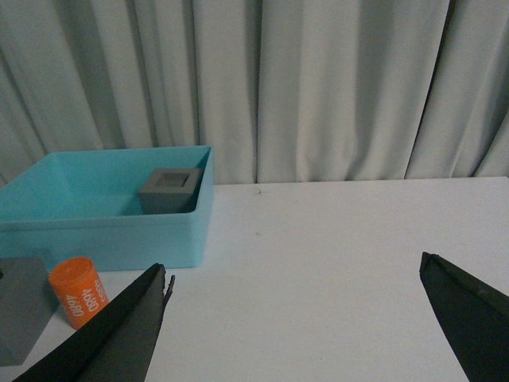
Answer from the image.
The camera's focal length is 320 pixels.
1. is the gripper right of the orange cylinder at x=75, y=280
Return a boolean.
True
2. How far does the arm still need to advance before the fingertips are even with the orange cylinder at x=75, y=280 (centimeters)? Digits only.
17.8
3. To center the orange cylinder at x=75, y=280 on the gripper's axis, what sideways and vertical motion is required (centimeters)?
20.9 to the left, then 18.7 down
